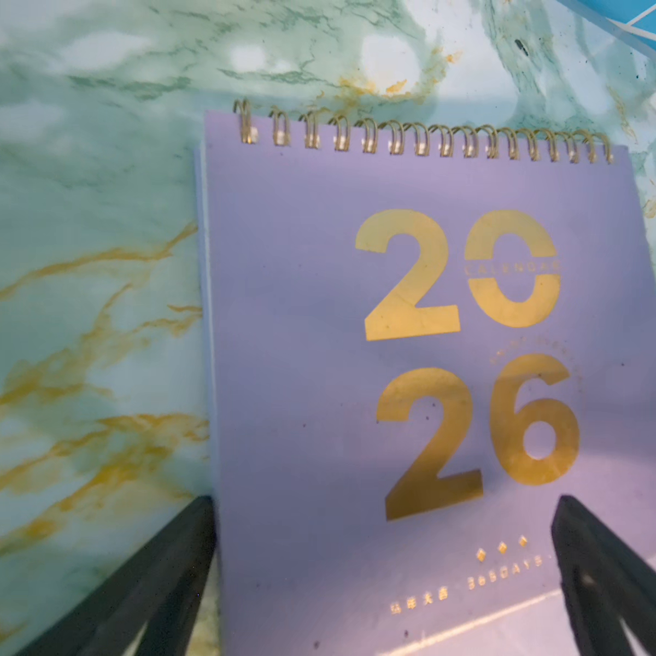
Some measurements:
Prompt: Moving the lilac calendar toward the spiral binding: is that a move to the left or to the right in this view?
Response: left

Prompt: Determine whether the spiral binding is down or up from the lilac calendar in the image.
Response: up

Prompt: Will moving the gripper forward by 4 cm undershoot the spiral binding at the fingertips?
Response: Yes.

